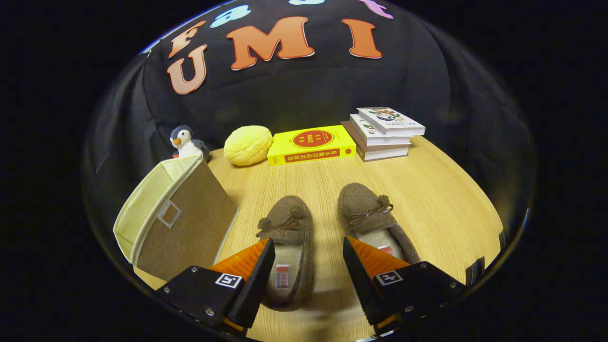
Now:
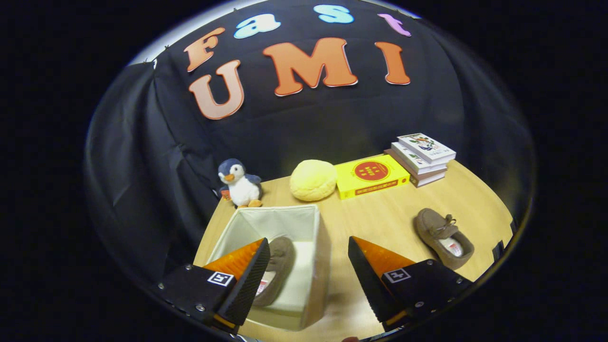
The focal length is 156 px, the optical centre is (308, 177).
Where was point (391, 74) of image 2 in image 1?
[357, 47]
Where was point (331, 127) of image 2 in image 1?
[284, 97]
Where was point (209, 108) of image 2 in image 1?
[179, 85]
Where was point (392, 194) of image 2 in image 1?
[329, 166]
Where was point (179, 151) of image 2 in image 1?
[153, 123]
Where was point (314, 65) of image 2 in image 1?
[270, 41]
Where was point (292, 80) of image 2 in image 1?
[248, 55]
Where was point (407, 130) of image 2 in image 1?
[374, 105]
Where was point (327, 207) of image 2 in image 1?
[253, 172]
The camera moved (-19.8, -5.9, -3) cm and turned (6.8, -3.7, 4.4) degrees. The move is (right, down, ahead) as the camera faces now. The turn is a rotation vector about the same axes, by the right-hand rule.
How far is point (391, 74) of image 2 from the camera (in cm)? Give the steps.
In image 1: (357, 47)
Lens distortion: too large to triangulate
Estimated depth ≈ 49.8 cm
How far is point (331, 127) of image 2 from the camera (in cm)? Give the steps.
In image 1: (284, 97)
Lens distortion: too large to triangulate
Estimated depth ≈ 67.2 cm
